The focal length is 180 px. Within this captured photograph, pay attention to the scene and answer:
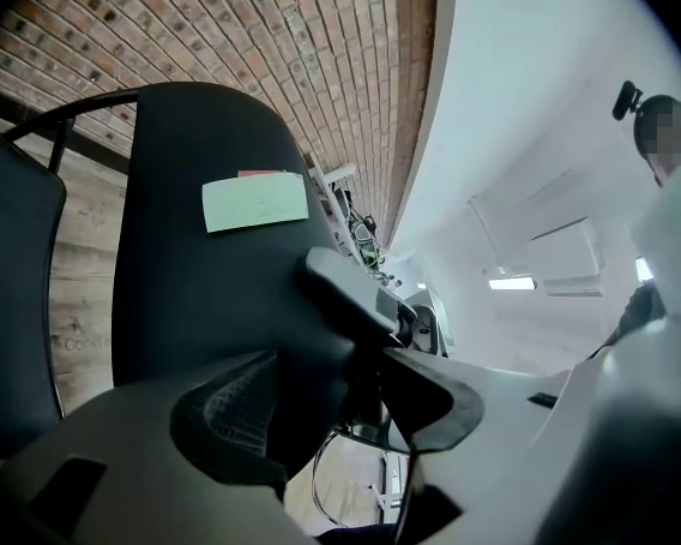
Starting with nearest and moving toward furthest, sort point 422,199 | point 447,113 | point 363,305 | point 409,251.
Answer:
point 363,305
point 447,113
point 422,199
point 409,251

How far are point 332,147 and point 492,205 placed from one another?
8.658ft

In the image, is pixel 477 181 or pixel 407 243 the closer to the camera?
pixel 477 181

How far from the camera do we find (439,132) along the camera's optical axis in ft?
2.64

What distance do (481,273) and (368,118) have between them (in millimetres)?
3227

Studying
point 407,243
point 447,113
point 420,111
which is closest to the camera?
point 447,113

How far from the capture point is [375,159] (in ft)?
3.54

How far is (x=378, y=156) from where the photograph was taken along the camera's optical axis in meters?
1.06

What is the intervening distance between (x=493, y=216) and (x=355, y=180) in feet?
7.72

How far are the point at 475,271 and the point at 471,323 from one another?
1.13 meters

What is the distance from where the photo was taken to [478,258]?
2.76 m

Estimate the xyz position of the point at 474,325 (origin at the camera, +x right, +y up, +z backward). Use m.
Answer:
(2.731, -1.105, -3.222)

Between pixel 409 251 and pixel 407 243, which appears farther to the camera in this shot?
pixel 409 251

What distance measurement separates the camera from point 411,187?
141.6 centimetres

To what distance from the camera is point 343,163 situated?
1.02m

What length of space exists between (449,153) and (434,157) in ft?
0.41

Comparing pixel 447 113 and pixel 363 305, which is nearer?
pixel 363 305

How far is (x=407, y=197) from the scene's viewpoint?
5.323 ft

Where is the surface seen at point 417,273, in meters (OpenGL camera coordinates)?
(1.840, -0.024, -4.163)

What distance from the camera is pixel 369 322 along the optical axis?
0.10 meters

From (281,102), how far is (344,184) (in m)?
0.77

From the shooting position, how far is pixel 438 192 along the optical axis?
166.0cm

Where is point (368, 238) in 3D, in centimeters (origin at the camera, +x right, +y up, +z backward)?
(19.8, 23.8, -124.1)
